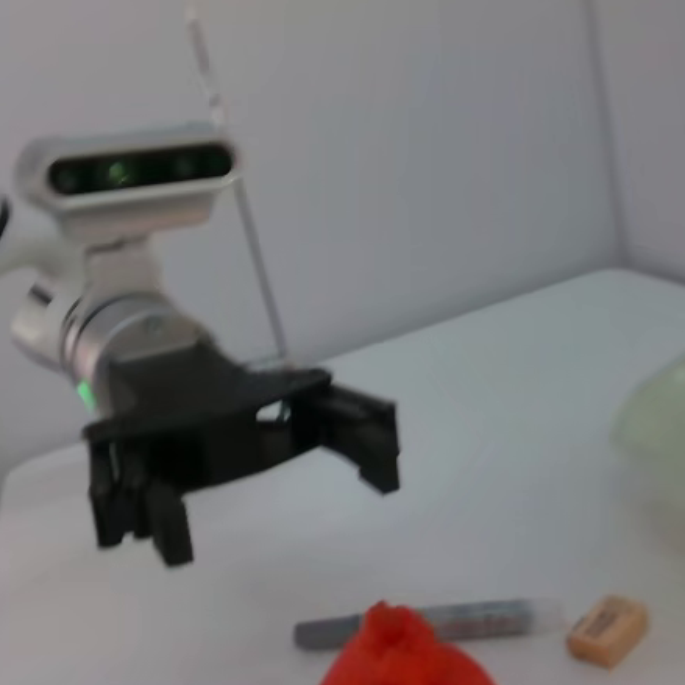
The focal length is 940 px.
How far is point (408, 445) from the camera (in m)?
0.661
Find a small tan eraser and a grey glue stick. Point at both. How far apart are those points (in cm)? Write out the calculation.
Small tan eraser: at (606, 628), depth ≈ 40.5 cm
Grey glue stick: at (448, 620), depth ≈ 43.7 cm
Offset in the image plane ≈ 6.6 cm
Depth offset = 43.7 - 40.5 = 3.2 cm
Distance = sqrt(offset in the image plane^2 + depth offset^2) = sqrt(6.6^2 + 3.2^2) = 7.3 cm
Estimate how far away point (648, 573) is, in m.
0.455
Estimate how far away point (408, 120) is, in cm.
88.7
